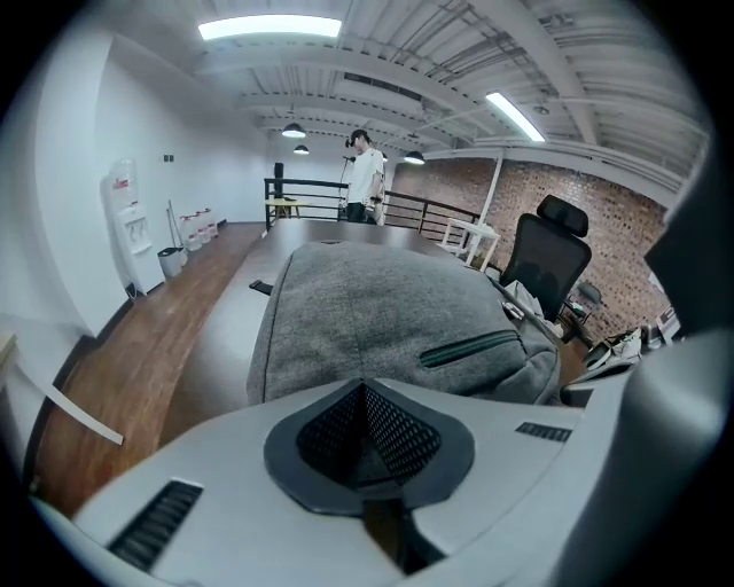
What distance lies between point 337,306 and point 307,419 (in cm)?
8.6

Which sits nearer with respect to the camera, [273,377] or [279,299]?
[273,377]

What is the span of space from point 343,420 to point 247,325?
0.229m

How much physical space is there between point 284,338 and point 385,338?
74 millimetres

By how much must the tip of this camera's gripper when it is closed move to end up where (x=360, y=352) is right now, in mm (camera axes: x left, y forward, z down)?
(10, 6, -12)

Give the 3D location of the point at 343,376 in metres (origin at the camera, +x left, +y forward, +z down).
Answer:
(0.013, 0.106, 0.054)

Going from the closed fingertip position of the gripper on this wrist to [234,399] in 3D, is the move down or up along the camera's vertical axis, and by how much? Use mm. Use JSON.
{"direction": "down", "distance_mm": 64}

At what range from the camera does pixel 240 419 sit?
5.8 centimetres

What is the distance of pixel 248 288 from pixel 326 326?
27.4 centimetres

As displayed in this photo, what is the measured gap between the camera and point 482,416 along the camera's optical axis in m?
0.053

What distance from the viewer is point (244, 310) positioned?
10.21 inches

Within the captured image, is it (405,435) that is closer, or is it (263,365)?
(405,435)

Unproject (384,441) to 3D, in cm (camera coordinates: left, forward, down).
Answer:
(-1.2, 7.7, 8.2)

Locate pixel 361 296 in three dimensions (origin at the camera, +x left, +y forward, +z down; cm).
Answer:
(0.1, 14.4, 0.2)

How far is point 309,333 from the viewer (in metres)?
0.121

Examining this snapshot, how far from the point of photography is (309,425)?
0.197 ft

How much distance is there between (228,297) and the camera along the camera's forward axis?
0.906 feet

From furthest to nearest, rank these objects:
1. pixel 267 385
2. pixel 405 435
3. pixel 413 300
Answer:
pixel 413 300
pixel 267 385
pixel 405 435

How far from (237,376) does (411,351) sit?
0.201 m

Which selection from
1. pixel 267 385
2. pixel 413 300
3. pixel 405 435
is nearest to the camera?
pixel 405 435

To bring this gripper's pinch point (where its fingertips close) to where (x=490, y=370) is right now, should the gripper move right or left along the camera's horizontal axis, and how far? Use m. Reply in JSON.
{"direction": "right", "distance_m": 0.092}

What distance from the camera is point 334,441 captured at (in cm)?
7.3

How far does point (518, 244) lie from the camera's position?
788 millimetres

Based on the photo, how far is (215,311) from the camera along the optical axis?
9.53 inches

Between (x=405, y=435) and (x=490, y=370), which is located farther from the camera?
(x=490, y=370)

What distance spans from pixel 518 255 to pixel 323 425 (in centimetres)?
121.9

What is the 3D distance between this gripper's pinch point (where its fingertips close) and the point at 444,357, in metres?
0.053
